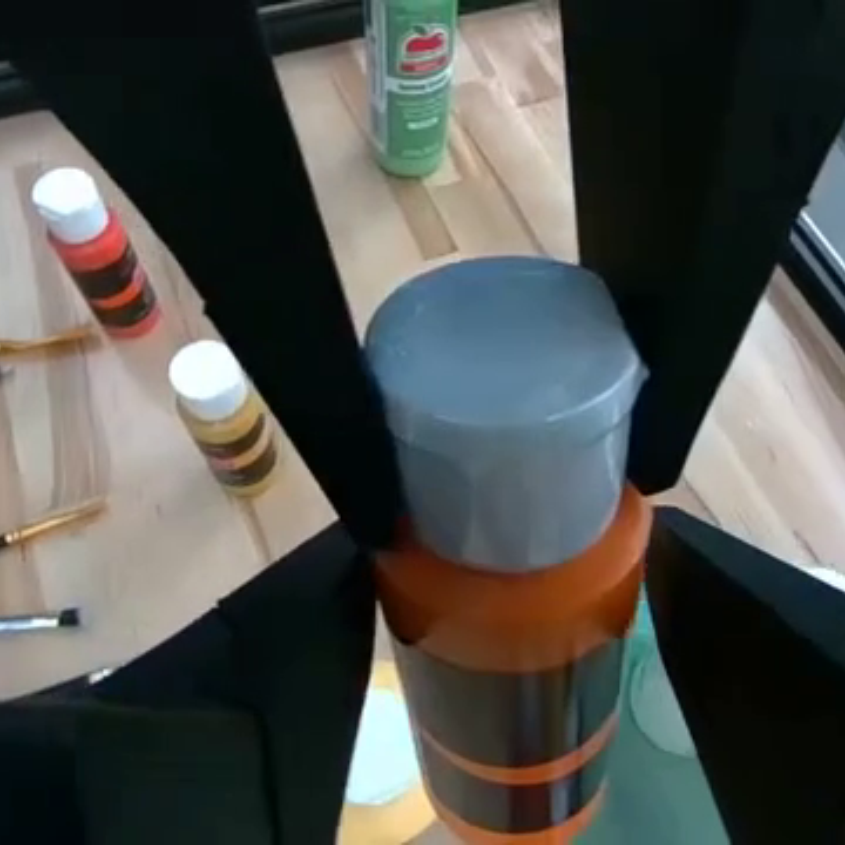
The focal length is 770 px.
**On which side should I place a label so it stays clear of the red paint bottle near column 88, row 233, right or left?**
Right.

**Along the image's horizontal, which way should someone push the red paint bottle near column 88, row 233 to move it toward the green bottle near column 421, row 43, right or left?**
Right.

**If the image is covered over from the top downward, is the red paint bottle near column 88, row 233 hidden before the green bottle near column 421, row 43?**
No.

